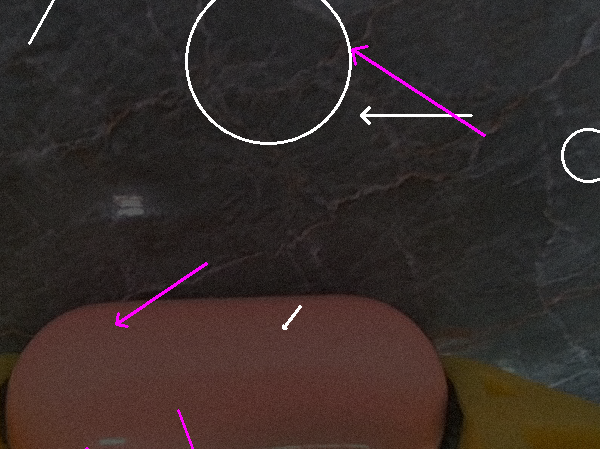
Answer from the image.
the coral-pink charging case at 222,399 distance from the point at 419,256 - 35 millimeters.
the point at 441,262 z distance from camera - 90 millimeters.
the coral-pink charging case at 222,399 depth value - 73 millimeters.
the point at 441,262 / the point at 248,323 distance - 31 millimeters.
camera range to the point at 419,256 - 89 millimeters.
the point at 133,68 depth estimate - 68 millimeters.
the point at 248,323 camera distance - 78 millimeters.
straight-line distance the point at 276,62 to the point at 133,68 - 17 millimeters.
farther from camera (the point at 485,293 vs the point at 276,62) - The point at 485,293.
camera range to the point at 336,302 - 84 millimeters.
